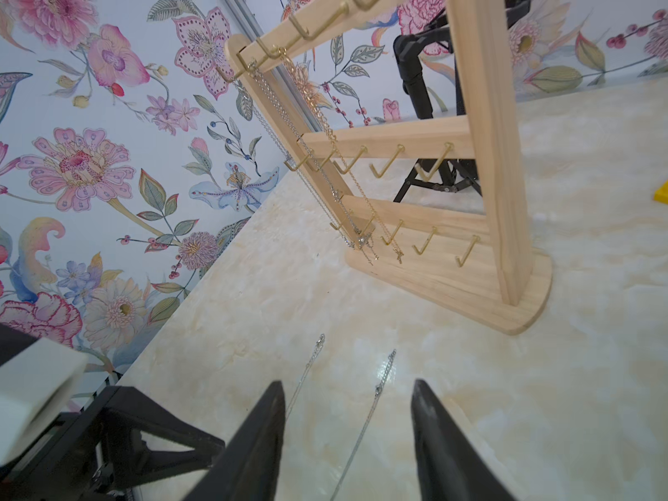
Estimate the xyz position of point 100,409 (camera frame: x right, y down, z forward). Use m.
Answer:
(-0.141, 0.090, 0.180)

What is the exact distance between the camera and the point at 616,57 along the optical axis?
355 millimetres

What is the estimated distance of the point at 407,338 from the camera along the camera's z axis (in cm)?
30.7

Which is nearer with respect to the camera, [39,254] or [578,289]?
[578,289]

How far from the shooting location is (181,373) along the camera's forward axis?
1.607 feet

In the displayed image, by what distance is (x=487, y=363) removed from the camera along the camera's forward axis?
0.252 meters

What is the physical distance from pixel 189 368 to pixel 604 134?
2.192 ft

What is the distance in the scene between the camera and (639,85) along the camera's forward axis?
1.068 ft

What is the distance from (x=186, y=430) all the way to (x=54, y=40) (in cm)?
65.5

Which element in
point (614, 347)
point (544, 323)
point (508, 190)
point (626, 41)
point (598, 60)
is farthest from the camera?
point (598, 60)

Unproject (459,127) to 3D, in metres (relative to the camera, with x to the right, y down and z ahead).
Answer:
(0.078, -0.071, 0.168)

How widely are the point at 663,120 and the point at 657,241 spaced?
0.519ft

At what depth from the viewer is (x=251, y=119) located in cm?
73.0

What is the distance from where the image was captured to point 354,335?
34.7 centimetres

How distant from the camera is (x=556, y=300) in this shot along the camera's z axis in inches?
9.76

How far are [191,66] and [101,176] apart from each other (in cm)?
28.8

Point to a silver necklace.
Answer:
(365, 429)

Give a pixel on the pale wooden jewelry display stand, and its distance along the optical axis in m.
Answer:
(489, 173), 0.167 m

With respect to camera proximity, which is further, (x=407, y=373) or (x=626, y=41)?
(x=626, y=41)
